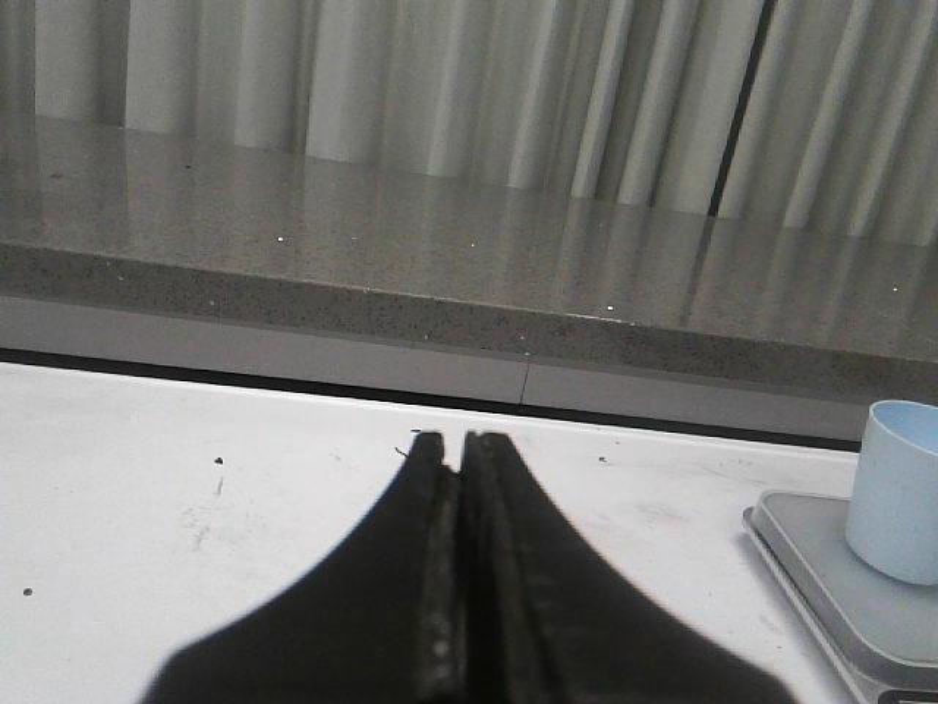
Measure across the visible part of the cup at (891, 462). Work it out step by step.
Actual size ≈ 9.8 cm
Opposite edges: (891, 401), (891, 575)
Apparent size = 575 − 401 = 174 px
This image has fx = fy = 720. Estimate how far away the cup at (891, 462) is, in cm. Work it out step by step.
Distance = focal length × actual size ÷ apparent size = 720 × 9.8 ÷ 174 = 40.6 cm
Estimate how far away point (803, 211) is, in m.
1.17
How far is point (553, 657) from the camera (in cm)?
6.1
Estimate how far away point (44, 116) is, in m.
1.05
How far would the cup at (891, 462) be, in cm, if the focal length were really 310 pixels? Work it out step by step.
Distance = focal length × actual size ÷ apparent size = 310 × 9.8 ÷ 174 = 17.5 cm
